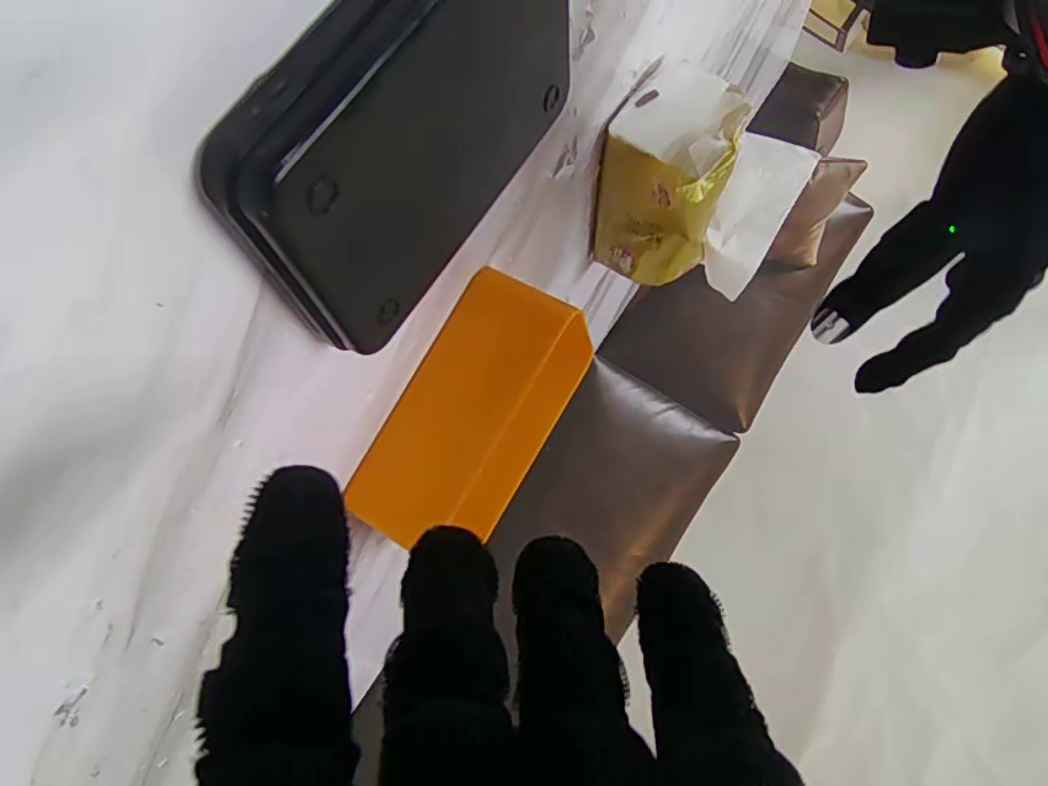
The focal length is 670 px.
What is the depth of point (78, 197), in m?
0.154
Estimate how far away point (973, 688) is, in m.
0.644
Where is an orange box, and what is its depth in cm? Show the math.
Pixel: (508, 361)
Edge pixels: (399, 542), (547, 295)
Apparent span = √((547 - 399)² + (542 - 295)²) = 288 px
True span ≈ 15.3 cm
Depth = focal length × true span / apparent span = 670 × 15.3 / 288 = 35.6 cm
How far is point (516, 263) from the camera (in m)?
0.415
